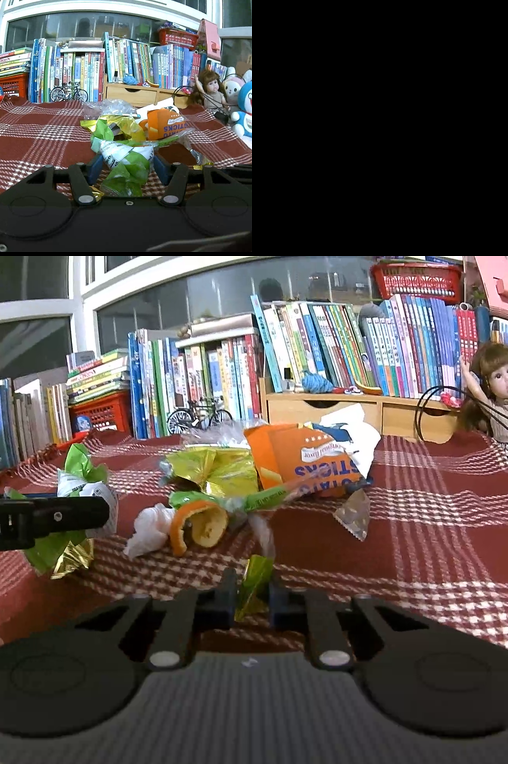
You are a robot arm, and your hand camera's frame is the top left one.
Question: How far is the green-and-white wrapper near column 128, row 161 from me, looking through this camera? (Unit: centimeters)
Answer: About 13.9 cm

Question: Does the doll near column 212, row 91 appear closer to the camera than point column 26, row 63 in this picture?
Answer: No

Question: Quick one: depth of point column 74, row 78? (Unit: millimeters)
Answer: About 617 mm

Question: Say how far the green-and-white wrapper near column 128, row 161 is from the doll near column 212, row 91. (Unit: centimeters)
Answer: About 62.4 cm

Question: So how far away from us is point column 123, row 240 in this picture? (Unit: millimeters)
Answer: About 38 mm

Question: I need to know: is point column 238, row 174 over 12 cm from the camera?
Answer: Yes

